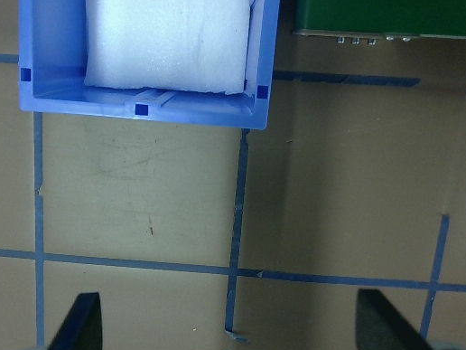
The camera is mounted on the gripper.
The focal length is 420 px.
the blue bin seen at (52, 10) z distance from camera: 36 centimeters
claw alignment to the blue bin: Left by 13 centimeters; up by 16 centimeters
